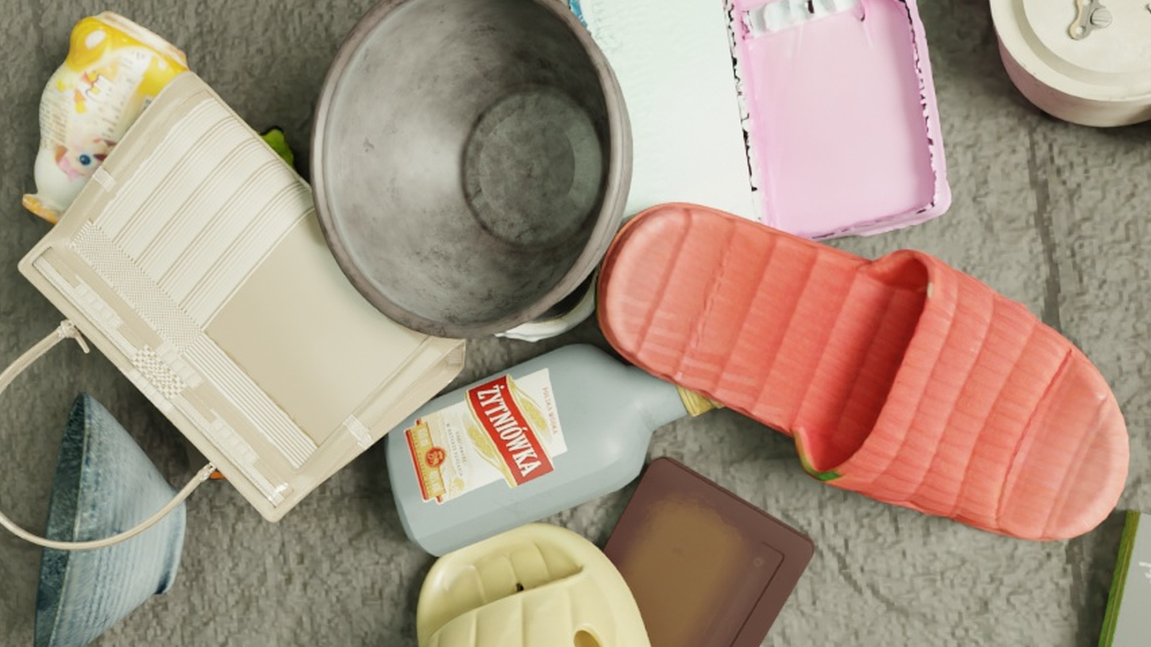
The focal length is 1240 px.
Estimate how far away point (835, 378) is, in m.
0.491
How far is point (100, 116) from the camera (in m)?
0.603
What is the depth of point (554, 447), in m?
0.557
